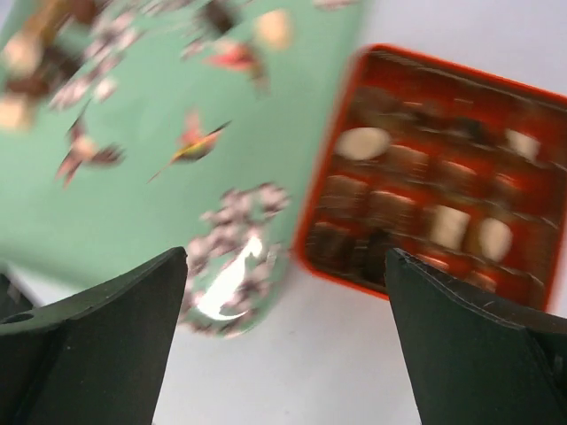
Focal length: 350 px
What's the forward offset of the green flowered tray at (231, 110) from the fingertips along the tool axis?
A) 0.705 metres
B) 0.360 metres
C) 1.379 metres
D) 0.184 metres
D
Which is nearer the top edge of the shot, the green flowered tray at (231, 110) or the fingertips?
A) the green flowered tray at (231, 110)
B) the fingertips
A
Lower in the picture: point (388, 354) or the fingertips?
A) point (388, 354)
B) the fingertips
A
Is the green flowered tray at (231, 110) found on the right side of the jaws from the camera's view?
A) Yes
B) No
B
